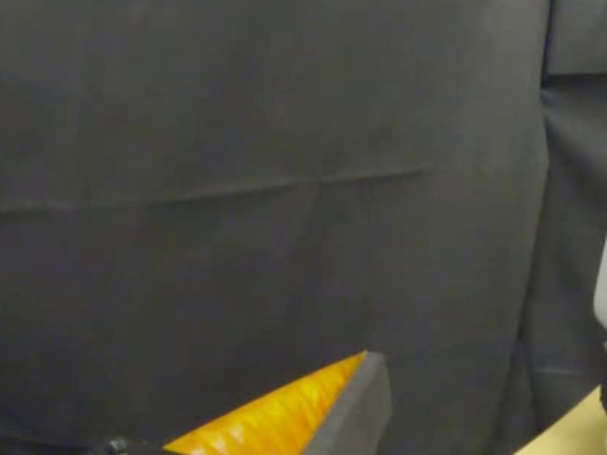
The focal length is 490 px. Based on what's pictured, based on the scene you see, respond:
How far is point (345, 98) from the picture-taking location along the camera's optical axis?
0.674 m

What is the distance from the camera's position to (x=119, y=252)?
1.756 ft

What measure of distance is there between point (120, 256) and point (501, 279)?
77.9 centimetres

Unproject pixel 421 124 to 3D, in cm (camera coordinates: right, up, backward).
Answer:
(19.8, 19.7, -77.3)

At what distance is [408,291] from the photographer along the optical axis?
822 mm

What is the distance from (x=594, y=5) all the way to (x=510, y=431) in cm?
126.2

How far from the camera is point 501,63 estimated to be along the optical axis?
2.853 feet

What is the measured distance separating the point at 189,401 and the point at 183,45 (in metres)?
0.507

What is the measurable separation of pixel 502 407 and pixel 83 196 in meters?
1.065

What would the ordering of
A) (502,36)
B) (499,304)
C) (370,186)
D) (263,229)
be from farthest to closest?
(499,304)
(502,36)
(370,186)
(263,229)

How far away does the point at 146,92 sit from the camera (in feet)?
1.676

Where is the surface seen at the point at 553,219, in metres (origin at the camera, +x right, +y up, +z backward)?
(0.561, 0.009, -0.978)

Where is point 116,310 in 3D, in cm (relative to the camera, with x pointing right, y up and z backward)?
(-23.4, -11.8, -54.5)

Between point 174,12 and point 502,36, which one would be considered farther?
point 502,36

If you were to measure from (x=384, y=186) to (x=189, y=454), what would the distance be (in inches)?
26.83

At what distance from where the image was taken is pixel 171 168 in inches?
21.77

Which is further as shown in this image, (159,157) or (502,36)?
(502,36)

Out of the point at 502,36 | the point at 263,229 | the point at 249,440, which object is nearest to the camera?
the point at 249,440

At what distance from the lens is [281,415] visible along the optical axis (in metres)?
0.123

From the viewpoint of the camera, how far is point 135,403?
1.874ft

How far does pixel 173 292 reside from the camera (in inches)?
23.02

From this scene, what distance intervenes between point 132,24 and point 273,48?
0.197m
